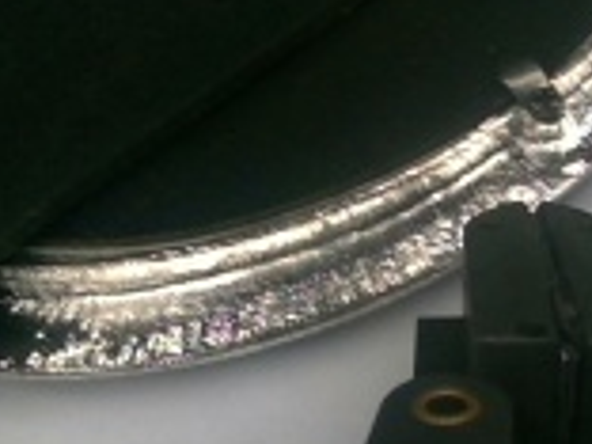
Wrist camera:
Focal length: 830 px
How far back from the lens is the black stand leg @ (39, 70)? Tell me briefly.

Roughly 5.1 in from the viewpoint.

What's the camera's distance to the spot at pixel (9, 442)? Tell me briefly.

Estimated at 4.6 in.

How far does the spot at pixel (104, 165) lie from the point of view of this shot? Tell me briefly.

It's roughly 4.4 in from the lens.

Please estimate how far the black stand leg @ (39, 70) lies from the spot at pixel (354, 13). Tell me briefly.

Estimated: 1.9 in.

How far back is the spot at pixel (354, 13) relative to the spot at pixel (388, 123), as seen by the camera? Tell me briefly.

0.9 in farther.

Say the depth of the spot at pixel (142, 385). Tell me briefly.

4.5 in from the camera.

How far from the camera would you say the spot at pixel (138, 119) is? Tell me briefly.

Depth: 4.6 in.

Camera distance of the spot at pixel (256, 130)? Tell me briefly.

Its depth is about 4.6 in.

